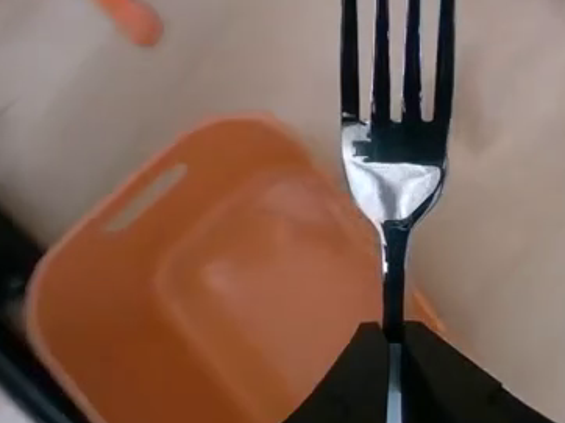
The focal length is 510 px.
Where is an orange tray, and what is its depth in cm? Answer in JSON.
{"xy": [197, 281], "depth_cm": 28.2}
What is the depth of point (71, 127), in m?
0.28
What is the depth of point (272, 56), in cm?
25.9
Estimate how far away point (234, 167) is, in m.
0.26
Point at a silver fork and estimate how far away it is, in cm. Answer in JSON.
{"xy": [394, 172], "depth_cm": 10.0}
